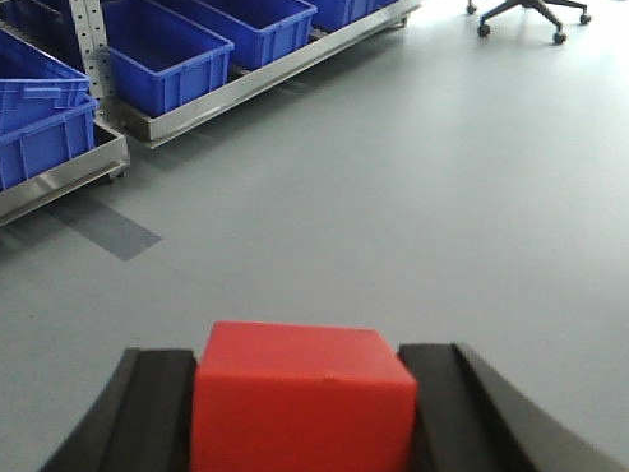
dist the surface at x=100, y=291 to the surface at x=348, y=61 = 5.9 feet
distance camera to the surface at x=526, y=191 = 6.6 feet
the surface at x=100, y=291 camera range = 5.3 feet
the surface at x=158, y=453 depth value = 0.3 feet
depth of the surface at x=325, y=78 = 9.1 feet
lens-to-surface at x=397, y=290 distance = 5.3 feet
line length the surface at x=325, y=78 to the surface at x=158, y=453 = 9.2 feet
